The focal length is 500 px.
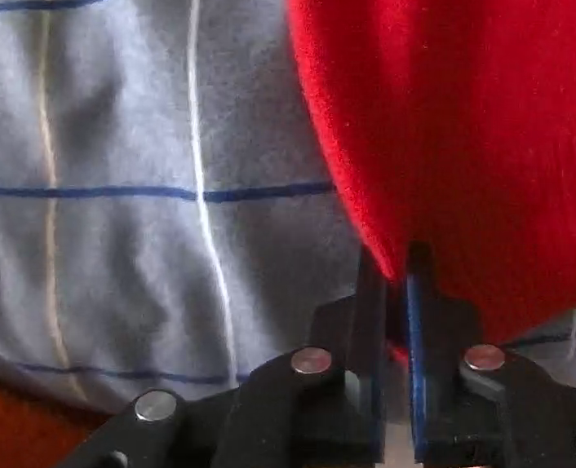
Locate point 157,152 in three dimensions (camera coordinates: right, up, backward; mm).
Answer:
(-31, 18, -115)

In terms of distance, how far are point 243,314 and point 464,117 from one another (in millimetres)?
70

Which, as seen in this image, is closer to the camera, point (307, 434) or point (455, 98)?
point (307, 434)

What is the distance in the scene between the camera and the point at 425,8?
0.109 metres

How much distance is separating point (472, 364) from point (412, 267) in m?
0.032

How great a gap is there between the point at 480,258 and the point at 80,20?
118 millimetres

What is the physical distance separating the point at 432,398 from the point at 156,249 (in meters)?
0.072

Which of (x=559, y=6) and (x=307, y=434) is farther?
(x=559, y=6)

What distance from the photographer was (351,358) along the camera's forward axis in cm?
8.6

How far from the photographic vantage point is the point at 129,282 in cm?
12.2

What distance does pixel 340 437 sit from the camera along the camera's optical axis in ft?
0.246

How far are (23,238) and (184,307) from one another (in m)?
0.047

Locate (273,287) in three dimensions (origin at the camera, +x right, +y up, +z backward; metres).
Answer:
(-0.004, -0.012, -0.117)

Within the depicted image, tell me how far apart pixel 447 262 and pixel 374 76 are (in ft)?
0.156

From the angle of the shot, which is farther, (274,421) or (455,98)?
(455,98)

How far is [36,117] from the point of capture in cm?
11.6

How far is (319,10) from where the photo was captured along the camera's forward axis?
0.107 metres

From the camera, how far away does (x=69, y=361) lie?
129 mm

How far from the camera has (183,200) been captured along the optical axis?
115mm

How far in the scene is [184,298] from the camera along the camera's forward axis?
0.120 m

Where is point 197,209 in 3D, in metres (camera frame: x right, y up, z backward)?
(-0.021, 0.005, -0.114)
